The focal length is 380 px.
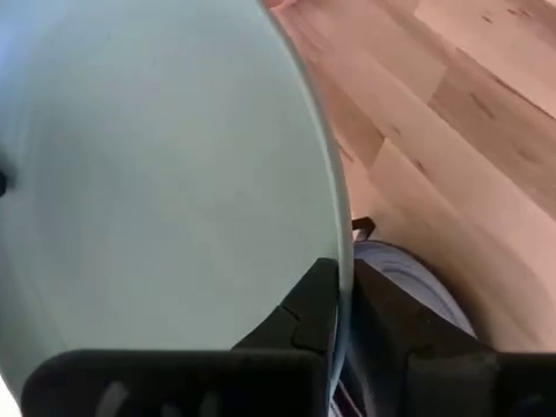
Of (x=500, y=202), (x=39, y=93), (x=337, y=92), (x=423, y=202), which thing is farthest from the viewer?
(x=337, y=92)

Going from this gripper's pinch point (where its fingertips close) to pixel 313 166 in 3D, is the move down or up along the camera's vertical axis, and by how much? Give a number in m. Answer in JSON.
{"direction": "up", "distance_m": 0.032}

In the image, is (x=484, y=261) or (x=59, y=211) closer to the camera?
(x=59, y=211)

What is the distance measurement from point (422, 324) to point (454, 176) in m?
0.224

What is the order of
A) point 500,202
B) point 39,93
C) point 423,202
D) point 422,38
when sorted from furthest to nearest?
point 423,202, point 422,38, point 500,202, point 39,93

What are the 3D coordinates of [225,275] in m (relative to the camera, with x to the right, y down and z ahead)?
(-0.020, 0.025, 0.145)

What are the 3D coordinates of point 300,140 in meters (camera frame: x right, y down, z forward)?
(0.007, -0.020, 0.108)

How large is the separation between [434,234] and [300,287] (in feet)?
0.763

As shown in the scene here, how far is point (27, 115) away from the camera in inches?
6.91

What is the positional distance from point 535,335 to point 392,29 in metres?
0.244

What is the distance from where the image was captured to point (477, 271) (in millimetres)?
256

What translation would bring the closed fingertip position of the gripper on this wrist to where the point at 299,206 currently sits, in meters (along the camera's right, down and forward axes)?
(-0.013, -0.020, 0.007)

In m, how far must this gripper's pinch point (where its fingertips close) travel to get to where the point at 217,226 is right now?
0.057

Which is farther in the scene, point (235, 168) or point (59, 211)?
point (59, 211)

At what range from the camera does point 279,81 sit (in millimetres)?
106

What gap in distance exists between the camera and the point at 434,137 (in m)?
0.270

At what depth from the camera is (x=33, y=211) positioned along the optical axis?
19.0 cm

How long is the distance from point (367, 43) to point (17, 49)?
0.820ft

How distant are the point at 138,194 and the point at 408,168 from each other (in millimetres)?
214

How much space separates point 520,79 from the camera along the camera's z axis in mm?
209

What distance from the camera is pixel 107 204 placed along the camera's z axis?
0.173m

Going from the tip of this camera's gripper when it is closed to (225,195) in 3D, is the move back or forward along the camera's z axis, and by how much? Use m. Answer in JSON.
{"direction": "forward", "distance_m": 0.030}

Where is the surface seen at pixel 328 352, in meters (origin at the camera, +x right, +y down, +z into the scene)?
(0.008, 0.024, 0.061)

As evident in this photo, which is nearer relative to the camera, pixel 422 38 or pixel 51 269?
pixel 51 269

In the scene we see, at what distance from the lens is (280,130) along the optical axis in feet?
0.372

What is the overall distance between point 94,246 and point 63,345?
53 mm

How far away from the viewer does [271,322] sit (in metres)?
0.068
